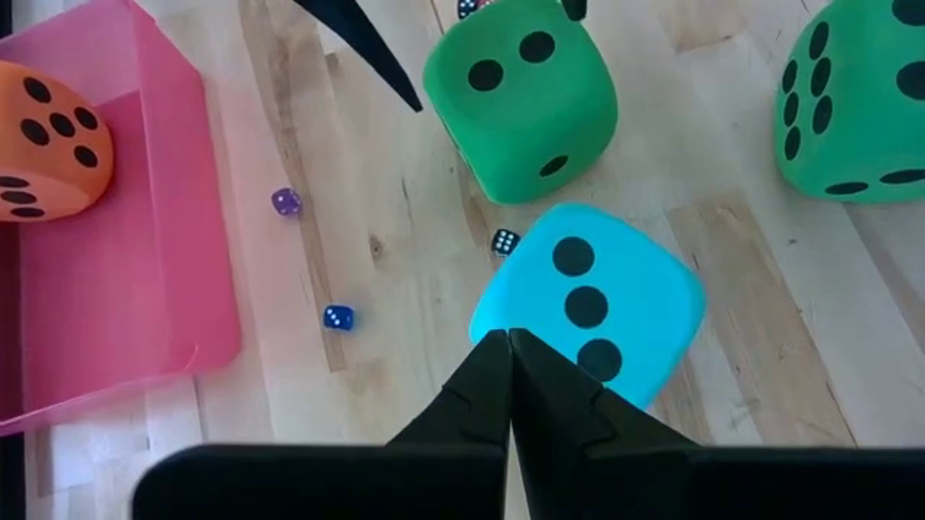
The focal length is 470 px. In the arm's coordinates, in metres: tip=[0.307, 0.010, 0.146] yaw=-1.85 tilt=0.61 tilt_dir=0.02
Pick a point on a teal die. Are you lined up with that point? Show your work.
Teal die: pixel (593, 302)
Spot straight below the gripper: (543, 361)
Offset right in the picture ≈ 0.024 m
Offset up in the picture ≈ 0.021 m
Picture right, in the arm's axes = (cos(yaw), sin(yaw)) = (cos(-1.85), sin(-1.85)) = (-0.276, -0.961)
Picture up, in the arm's axes = (-sin(yaw), cos(yaw)) = (0.961, -0.276)
Move = offset right × picture right + offset up × picture up = 0.024 × (-0.276, -0.961) + 0.021 × (0.961, -0.276) = (0.014, -0.029) m
Goal = tip + move = (0.307, 0.010) + (0.014, -0.029) = (0.321, -0.019) m
Distance to move = √(0.014² + (-0.029)²) = 0.032 m
Lined up (within 0.02 m)? 0.032 ≥ 0.02, so no
